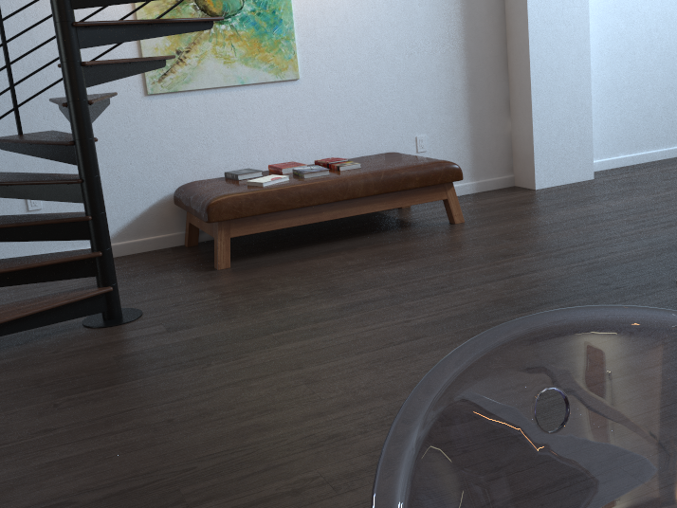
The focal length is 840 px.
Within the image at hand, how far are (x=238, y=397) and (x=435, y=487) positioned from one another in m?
2.68

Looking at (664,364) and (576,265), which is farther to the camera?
(576,265)

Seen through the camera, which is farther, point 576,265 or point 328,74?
point 328,74

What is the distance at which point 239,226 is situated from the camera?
522 cm

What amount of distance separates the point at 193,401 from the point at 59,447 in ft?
1.67

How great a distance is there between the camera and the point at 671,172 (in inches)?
274

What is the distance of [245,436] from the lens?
290 cm

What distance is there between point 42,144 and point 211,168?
1.70 m

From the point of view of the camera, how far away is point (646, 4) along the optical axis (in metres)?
7.23

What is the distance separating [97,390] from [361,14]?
12.4 ft

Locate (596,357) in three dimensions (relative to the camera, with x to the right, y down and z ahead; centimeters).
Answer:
(23, 9, 75)

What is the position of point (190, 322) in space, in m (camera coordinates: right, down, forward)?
(-0.73, 0.34, 4.20)

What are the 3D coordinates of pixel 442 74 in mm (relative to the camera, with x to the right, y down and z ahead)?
(817, -1414, 6558)

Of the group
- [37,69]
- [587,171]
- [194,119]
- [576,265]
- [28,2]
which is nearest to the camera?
[576,265]

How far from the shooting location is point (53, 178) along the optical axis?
14.1ft

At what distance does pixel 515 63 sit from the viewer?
6.69 m

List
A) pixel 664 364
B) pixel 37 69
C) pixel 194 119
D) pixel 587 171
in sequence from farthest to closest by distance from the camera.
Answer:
pixel 587 171 → pixel 194 119 → pixel 37 69 → pixel 664 364

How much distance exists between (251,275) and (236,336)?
1.09 meters

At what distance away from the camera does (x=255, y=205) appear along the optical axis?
5.19 m

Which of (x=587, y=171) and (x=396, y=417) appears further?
(x=587, y=171)

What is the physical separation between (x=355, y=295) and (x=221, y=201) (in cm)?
120

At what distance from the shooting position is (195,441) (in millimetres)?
2904

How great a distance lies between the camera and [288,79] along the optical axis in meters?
6.06
